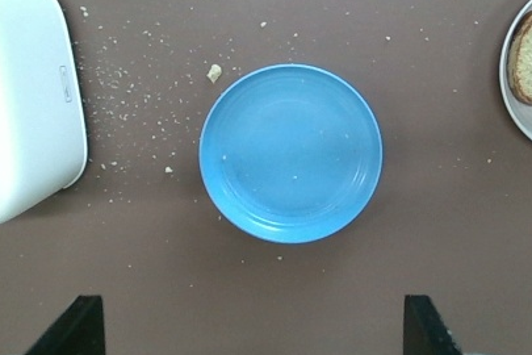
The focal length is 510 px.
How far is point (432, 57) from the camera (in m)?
0.562
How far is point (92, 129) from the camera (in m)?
0.571
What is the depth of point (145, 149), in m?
0.574
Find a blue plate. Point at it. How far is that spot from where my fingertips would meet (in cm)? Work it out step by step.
Where the fingertips would meet: at (256, 306), depth ~ 16.4 cm
Blue plate: at (290, 147), depth ~ 56.9 cm
Ahead = object depth - fingertip depth = 56.9 - 16.4 = 40.5 cm
Right of the fingertips ~ 1.4 cm
Down from the fingertips ~ -2.4 cm
Straight-line distance = sqrt(ahead**2 + right**2 + down**2) = sqrt(40.5**2 + 1.4**2 + (-2.4)**2) = 40.6 cm
